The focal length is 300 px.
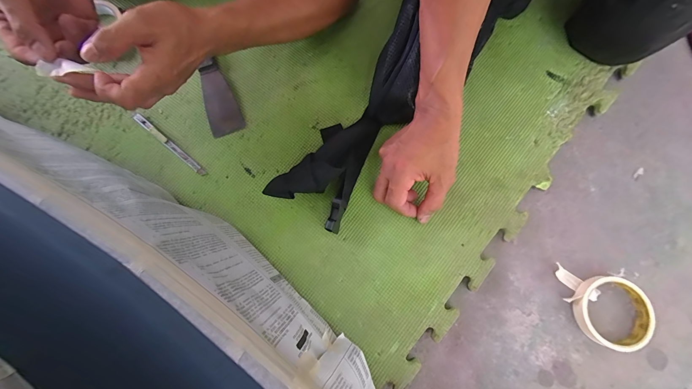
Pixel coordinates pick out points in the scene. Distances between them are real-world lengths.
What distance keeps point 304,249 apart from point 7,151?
0.306 m

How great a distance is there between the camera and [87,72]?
0.284 meters

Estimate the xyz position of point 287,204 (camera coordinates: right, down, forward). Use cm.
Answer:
(-8.1, 1.4, 41.0)

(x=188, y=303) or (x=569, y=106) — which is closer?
(x=188, y=303)

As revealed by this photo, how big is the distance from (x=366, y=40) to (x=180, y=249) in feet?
1.269

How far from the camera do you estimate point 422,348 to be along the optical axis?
15.54 inches

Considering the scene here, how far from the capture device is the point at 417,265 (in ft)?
1.281

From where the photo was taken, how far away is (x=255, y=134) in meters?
0.431

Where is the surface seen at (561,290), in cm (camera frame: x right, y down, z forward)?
(29.1, 12.9, 40.4)

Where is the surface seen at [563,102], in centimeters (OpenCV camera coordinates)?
(31.7, -13.5, 43.7)

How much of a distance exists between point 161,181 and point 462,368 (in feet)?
1.564

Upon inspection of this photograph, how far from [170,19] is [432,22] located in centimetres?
26.4

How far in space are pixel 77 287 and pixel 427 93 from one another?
0.364 m

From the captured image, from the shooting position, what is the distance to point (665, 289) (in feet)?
1.318

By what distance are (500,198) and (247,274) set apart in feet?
1.096

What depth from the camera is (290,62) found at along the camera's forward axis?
452 millimetres

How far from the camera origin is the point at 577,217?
425mm

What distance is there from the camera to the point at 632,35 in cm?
37.4

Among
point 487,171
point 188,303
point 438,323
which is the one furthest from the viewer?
point 487,171

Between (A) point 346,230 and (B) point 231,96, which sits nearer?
(A) point 346,230

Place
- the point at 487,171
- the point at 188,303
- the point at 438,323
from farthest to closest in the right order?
the point at 487,171 > the point at 438,323 > the point at 188,303

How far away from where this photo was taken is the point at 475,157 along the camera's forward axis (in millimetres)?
420
